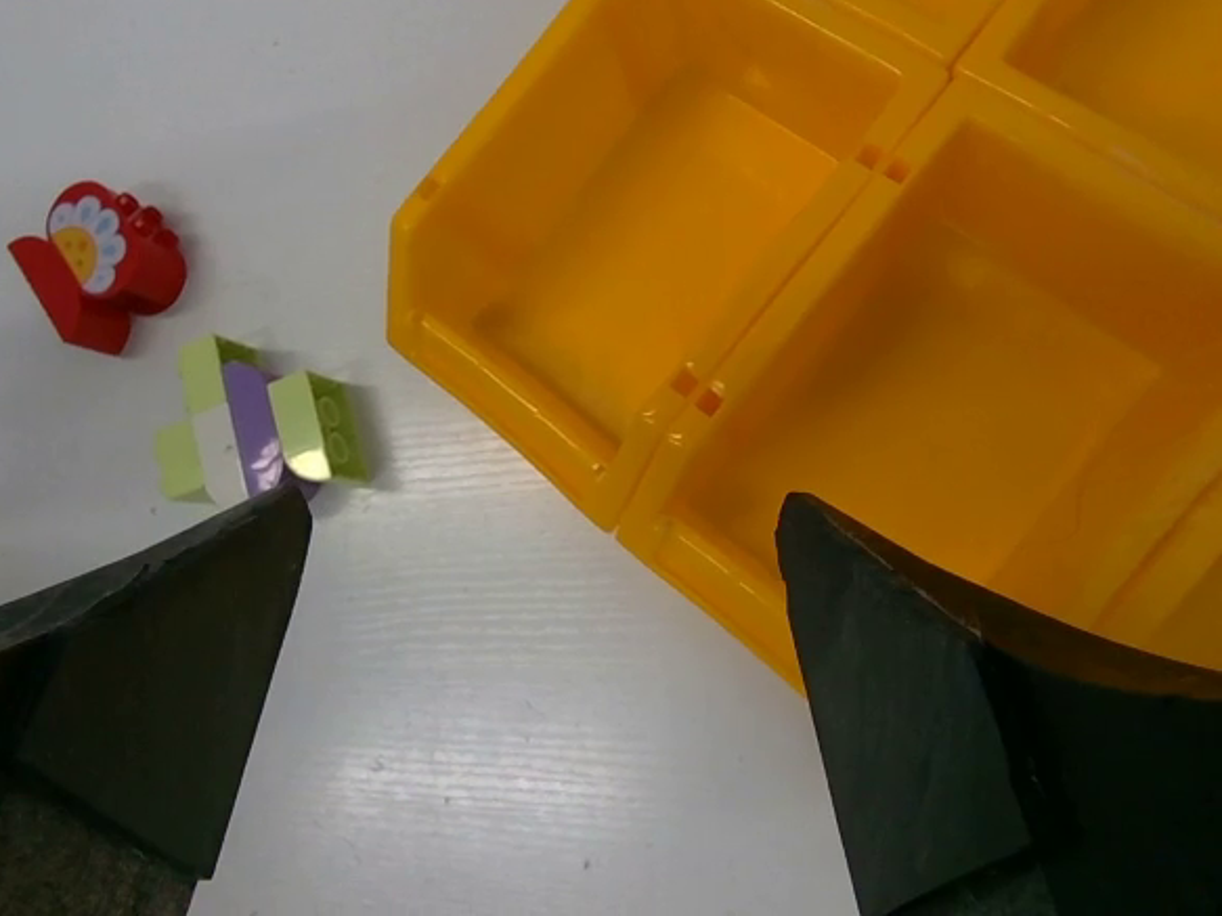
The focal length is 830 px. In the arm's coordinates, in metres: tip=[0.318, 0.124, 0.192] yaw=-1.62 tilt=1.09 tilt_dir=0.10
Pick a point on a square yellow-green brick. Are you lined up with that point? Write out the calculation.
Square yellow-green brick: pixel (311, 403)
Spot straight below the gripper: (664, 537)
Error right in the image ~ -0.143 m
Error up in the image ~ 0.055 m
Image right, in the arm's axes = (cos(yaw), sin(yaw)) = (cos(-1.62), sin(-1.62)) = (-0.049, -0.999)
Image up, in the arm's axes = (-sin(yaw), cos(yaw)) = (0.999, -0.049)
Move = error right * image right + error up * image up = -0.143 * (-0.049, -0.999) + 0.055 * (0.999, -0.049) = (0.062, 0.140) m
Target = tip + move = (0.318, 0.124) + (0.062, 0.140) = (0.380, 0.264) m
Distance to move = sqrt(0.062**2 + 0.140**2) = 0.153 m
Lined up (within 0.02 m)? 0.153 >= 0.02, so no
